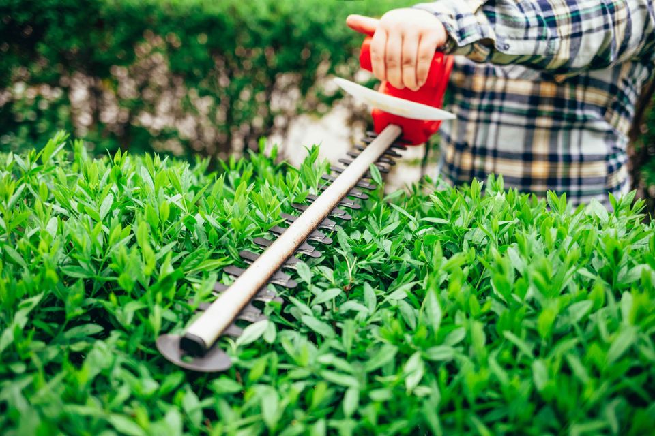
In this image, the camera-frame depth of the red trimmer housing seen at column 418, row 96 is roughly 90.2 cm.
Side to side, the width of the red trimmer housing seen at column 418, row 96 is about 13.0 cm.
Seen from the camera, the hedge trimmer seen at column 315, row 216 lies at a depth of 70.0 cm.
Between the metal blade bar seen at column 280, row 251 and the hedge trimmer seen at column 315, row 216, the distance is 7.3 cm.
